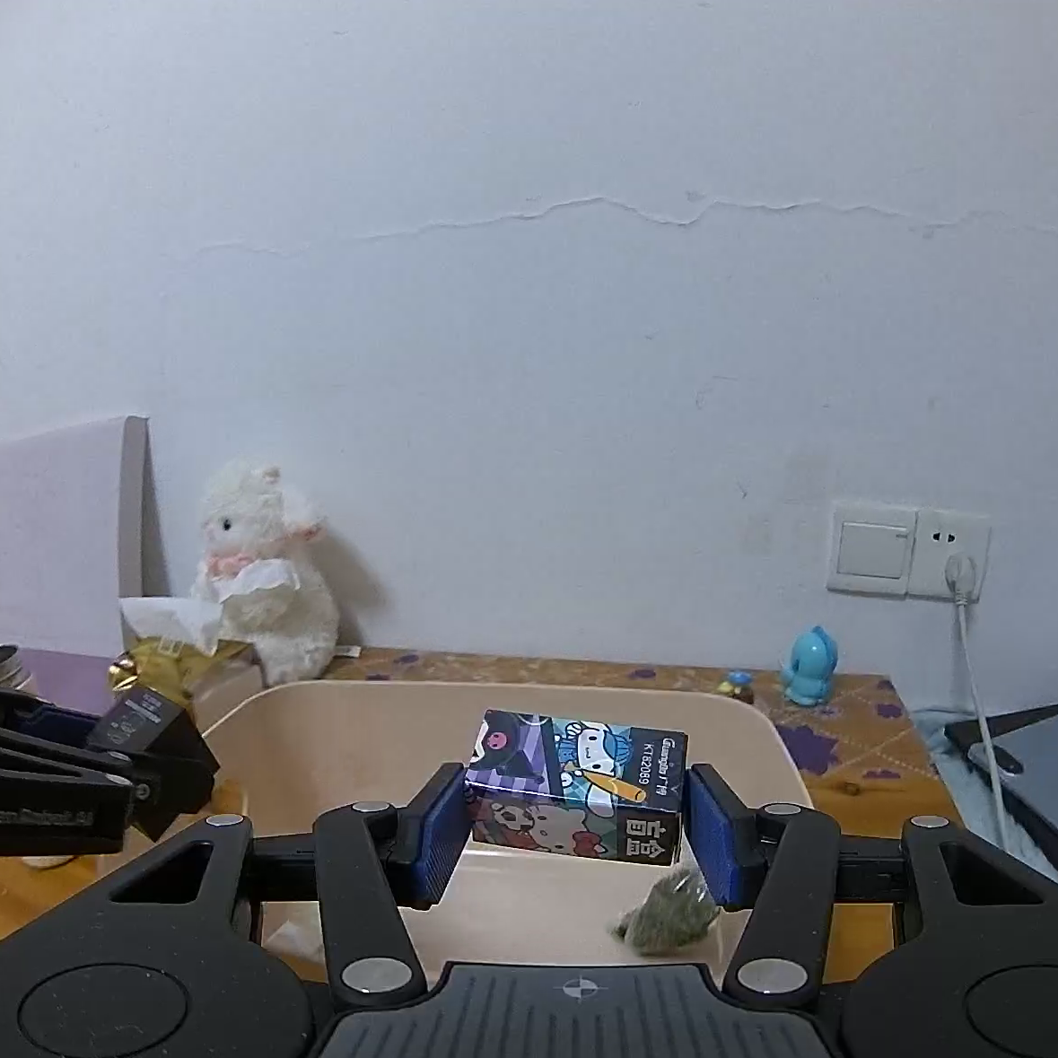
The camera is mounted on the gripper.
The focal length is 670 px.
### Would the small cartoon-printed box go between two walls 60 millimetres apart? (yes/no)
yes

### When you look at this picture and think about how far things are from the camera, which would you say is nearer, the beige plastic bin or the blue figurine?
beige plastic bin

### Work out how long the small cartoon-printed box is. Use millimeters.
44

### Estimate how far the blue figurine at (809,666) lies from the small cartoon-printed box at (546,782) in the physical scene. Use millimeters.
506

